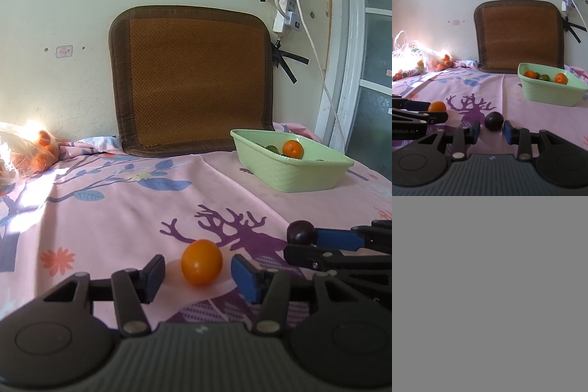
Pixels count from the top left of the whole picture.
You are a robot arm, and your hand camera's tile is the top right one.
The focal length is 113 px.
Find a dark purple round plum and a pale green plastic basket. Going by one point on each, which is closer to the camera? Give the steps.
Dark purple round plum: at (494, 123), depth ≈ 15.0 cm
Pale green plastic basket: at (551, 95), depth ≈ 20.4 cm
Depths: 15.0 < 20.4
Closer: dark purple round plum
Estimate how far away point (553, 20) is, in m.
0.335
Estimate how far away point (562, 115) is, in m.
0.188
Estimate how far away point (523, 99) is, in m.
0.235
